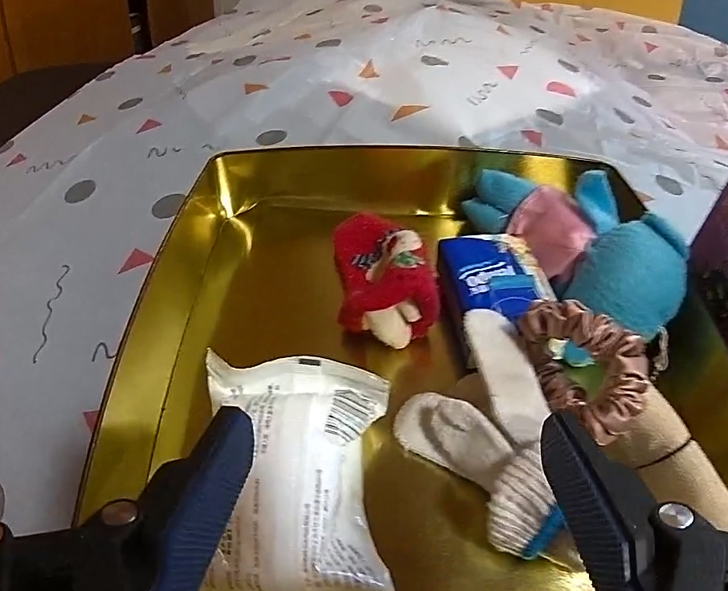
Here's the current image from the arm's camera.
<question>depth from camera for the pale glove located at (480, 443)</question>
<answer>189 millimeters.</answer>
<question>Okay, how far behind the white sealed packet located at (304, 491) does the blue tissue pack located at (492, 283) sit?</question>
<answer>74 millimeters.</answer>
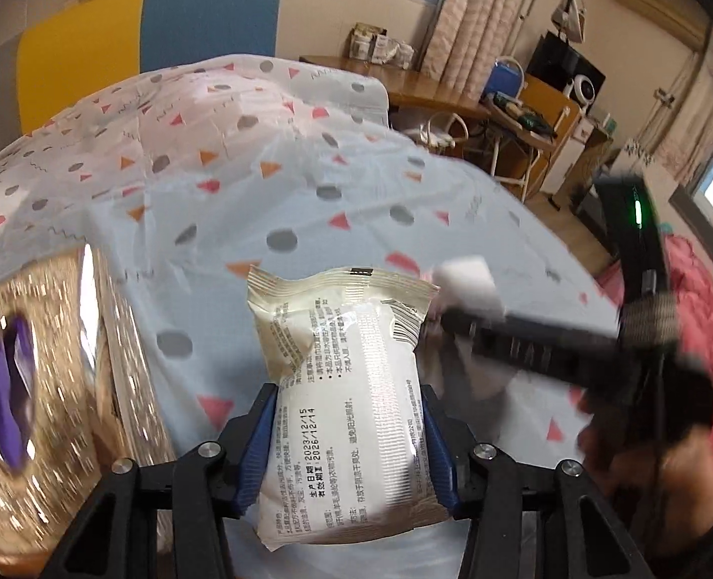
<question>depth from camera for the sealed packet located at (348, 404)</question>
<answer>95 millimeters.</answer>
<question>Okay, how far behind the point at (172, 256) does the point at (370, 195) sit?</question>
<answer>131 millimeters.</answer>
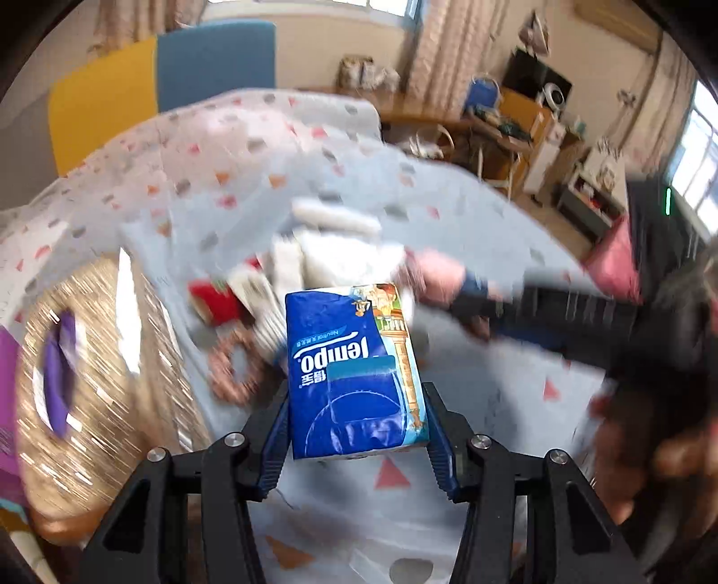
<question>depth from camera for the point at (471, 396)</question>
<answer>221 millimeters.</answer>
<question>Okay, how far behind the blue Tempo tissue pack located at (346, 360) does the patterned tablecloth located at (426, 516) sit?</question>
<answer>51 millimeters.</answer>
